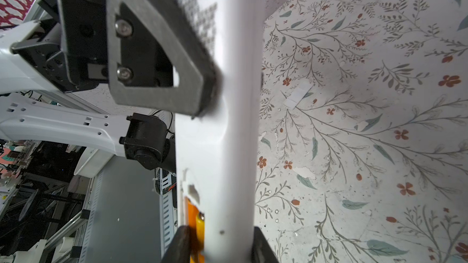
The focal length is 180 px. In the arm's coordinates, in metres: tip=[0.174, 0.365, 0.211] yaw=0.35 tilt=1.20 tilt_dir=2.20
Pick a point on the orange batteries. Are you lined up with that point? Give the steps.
Orange batteries: pixel (198, 228)
Spot straight below the gripper: (218, 236)
Offset right in the image ≈ 0.003 m
Offset up in the image ≈ 0.000 m
Image right, in the arm's axes = (cos(yaw), sin(yaw)) = (cos(0.35), sin(0.35)) = (0.939, 0.343)
Image up, in the arm's axes = (-sin(yaw), cos(yaw)) = (-0.343, 0.939)
Move = offset right × image right + offset up × image up = 0.003 × (0.939, 0.343) + 0.000 × (-0.343, 0.939) = (0.003, 0.001) m
Target = tip + move = (0.174, 0.365) + (0.003, 0.001) = (0.177, 0.366) m
Distance to move = √(0.003² + 0.001²) = 0.003 m
Lined up (within 0.02 m)? 0.003 < 0.02, so yes
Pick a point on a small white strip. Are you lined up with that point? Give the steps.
Small white strip: pixel (296, 97)
Spot straight below the gripper: (218, 236)
Offset right in the image ≈ 0.045 m
Offset up in the image ≈ 0.233 m
Image right, in the arm's axes = (cos(yaw), sin(yaw)) = (cos(0.35), sin(0.35)) = (0.939, 0.343)
Image up, in the arm's axes = (-sin(yaw), cos(yaw)) = (-0.343, 0.939)
Move = offset right × image right + offset up × image up = 0.045 × (0.939, 0.343) + 0.233 × (-0.343, 0.939) = (-0.038, 0.234) m
Target = tip + move = (0.174, 0.365) + (-0.038, 0.234) = (0.136, 0.599) m
Distance to move = √((-0.038)² + 0.234²) = 0.237 m
Lined up (within 0.02 m)? 0.237 ≥ 0.02, so no
